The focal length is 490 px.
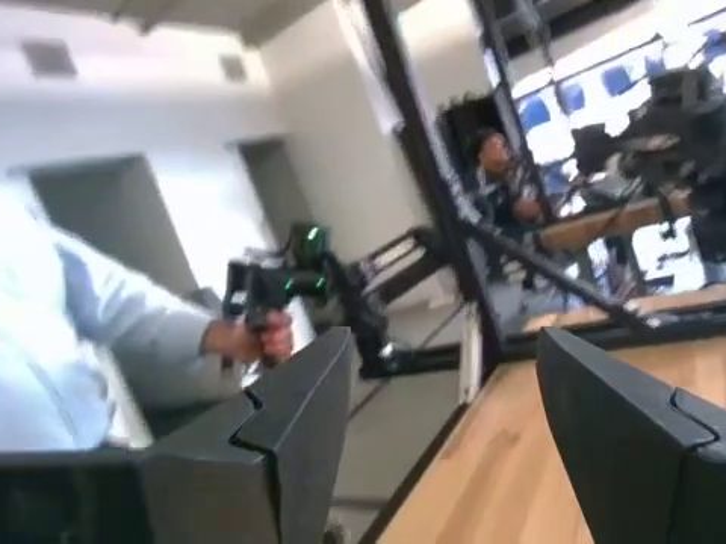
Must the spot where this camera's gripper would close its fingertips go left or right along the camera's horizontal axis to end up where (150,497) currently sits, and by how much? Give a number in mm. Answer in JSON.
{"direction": "left", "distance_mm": 36}

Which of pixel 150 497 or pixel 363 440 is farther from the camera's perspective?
pixel 363 440

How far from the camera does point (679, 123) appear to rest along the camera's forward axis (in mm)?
414

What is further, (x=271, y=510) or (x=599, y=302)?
(x=599, y=302)

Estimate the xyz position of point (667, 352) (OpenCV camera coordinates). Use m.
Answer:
(0.378, 0.100, 0.571)

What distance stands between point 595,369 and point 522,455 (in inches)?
18.73

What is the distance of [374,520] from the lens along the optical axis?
0.509m

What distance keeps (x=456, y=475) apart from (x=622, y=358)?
27.1 centimetres

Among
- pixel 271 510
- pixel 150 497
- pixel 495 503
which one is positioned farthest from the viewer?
pixel 495 503

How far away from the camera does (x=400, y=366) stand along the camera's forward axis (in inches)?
34.96

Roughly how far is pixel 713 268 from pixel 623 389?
2.108 feet

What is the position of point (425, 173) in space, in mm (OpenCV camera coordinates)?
(98, -153, 752)

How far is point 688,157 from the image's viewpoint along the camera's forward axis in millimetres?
458

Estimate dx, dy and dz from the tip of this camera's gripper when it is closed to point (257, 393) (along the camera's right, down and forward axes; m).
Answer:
(-0.037, -0.001, -0.033)

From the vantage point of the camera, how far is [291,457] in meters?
0.064

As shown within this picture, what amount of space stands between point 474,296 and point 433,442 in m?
0.244

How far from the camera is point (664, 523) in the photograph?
0.203ft

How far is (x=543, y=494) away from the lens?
0.433 meters

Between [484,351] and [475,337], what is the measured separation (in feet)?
0.120

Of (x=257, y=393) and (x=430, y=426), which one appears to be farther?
(x=430, y=426)

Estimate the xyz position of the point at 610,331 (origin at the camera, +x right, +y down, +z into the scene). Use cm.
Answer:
(34.1, 8.2, 64.5)

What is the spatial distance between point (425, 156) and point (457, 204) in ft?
0.291

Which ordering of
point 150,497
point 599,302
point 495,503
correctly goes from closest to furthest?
point 150,497, point 495,503, point 599,302

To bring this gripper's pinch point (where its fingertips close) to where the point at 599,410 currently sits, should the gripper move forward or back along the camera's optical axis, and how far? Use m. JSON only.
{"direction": "back", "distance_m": 0.030}

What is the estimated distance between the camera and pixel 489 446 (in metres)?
0.545

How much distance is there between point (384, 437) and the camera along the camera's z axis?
26.78 inches

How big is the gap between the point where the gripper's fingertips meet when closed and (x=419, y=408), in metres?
0.640
